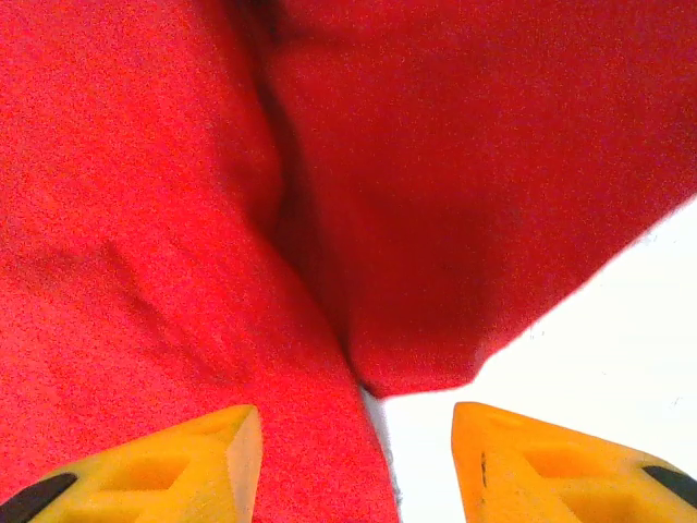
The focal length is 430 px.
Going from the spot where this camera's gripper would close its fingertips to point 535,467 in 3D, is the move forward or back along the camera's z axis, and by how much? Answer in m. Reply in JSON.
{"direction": "back", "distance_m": 0.022}

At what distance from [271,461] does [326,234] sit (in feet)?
0.278

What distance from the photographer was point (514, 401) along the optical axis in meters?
0.155

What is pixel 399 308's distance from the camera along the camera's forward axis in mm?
144

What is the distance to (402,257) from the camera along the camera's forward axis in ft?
0.464

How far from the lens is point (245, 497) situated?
3.18 inches

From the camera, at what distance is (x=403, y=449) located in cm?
16.3

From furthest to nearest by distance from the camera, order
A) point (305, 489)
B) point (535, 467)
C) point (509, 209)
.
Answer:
1. point (305, 489)
2. point (509, 209)
3. point (535, 467)

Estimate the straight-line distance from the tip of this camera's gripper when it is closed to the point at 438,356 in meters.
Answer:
0.059

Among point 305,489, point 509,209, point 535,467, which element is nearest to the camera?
point 535,467

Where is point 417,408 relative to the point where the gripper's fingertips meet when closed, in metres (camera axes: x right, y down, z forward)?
(0.024, 0.020, 0.068)

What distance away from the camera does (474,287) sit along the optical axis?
0.142m

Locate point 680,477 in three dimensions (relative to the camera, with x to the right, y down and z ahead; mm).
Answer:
(48, 31, 61)

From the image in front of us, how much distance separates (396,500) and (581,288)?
0.106 metres

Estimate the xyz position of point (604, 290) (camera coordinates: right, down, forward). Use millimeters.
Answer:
(89, 10, 149)

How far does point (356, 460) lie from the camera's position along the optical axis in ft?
0.511

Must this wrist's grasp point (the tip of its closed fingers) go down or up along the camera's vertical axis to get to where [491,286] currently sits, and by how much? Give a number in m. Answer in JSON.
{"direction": "up", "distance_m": 0.027}

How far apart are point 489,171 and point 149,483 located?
12.0 centimetres

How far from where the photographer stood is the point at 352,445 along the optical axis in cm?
15.4

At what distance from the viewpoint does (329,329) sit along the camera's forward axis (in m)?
0.145

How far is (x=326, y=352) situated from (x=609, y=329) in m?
0.100

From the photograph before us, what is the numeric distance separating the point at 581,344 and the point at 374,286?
7.8cm

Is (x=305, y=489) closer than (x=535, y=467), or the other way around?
(x=535, y=467)

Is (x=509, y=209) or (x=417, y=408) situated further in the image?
(x=417, y=408)

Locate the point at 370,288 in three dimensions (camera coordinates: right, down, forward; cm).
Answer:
(0.6, 0.9, 14.4)

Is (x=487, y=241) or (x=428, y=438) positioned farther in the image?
(x=428, y=438)

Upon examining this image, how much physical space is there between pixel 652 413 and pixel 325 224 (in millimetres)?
133
